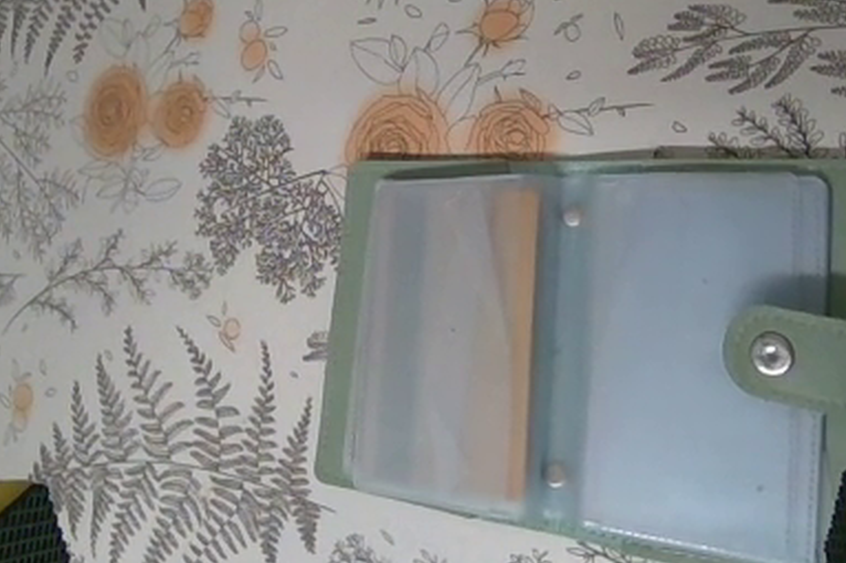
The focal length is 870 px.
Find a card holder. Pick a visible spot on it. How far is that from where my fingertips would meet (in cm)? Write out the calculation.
Where the fingertips would meet: pixel (446, 515), depth ≈ 9.3 cm
Card holder: pixel (672, 365), depth ≈ 21.9 cm
Ahead = object depth − fingertip depth = 21.9 − 9.3 = 12.6 cm
Right of the fingertips ≈ 5.9 cm
Down from the fingertips ≈ 1.0 cm
Total distance = √(ahead² + right² + down²) = √(12.6² + 5.9² + 1.0²) = 13.9 cm
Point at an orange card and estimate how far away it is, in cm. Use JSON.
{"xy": [502, 341], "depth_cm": 24.0}
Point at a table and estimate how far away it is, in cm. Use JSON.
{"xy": [51, 321], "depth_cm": 36.7}
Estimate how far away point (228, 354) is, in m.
0.312
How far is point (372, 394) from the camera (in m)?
0.260
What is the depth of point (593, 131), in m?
0.251
